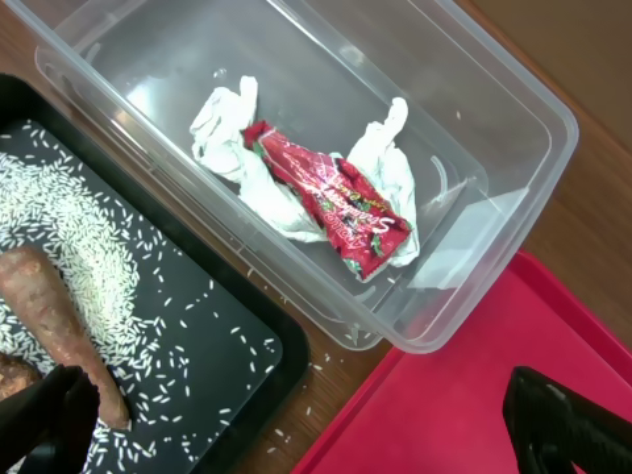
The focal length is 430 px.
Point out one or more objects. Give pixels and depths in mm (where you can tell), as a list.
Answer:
- red wrapper [333,198]: 301 mm
- brown stick [57,323]: 244 mm
- clear tub [498,120]

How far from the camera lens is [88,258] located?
0.920 ft

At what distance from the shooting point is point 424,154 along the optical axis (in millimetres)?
357

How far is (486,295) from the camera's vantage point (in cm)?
34.3

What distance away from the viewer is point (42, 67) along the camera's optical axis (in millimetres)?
304

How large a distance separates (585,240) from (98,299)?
1.290 feet

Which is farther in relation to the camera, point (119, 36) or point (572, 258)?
point (572, 258)

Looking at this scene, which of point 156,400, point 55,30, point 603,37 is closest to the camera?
point 156,400

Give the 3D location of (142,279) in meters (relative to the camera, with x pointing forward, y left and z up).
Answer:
(0.286, 0.118, -0.029)

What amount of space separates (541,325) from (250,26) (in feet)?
1.113

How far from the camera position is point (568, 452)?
75 millimetres

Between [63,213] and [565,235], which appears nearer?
[63,213]

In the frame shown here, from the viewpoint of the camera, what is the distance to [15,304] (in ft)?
0.788

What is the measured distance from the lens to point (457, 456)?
1.015ft

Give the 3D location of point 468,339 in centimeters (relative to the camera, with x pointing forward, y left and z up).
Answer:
(33.1, -11.6, -7.8)

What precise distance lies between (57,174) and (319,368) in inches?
8.94

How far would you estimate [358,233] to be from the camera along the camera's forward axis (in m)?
0.296

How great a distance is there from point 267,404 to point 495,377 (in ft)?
0.575
